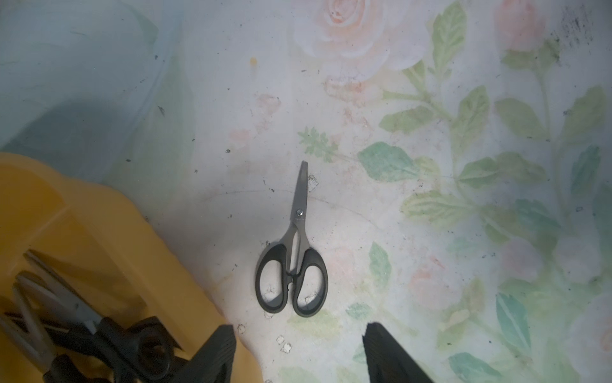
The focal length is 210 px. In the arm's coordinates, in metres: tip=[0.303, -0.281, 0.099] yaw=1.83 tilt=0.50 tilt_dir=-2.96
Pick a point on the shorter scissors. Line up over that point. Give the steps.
Shorter scissors: pixel (309, 258)
Spot straight below the gripper: (295, 274)
Gap right in the picture ≈ 0.012 m
Gap up in the picture ≈ 0.012 m
Picture right, in the arm's axes = (cos(yaw), sin(yaw)) = (cos(1.83), sin(1.83)) = (-0.256, 0.967)
Picture up, in the arm's axes = (-sin(yaw), cos(yaw)) = (-0.967, -0.256)
Move = gap right × picture right + gap up × picture up = 0.012 × (-0.256, 0.967) + 0.012 × (-0.967, -0.256) = (-0.015, 0.009) m
New position = tip + move = (0.303, -0.281) + (-0.015, 0.009) = (0.288, -0.272) m
Distance to move = √((-0.015)² + 0.009²) = 0.017 m
Lined up before moving (within 0.02 m)? 0.017 < 0.02, so yes
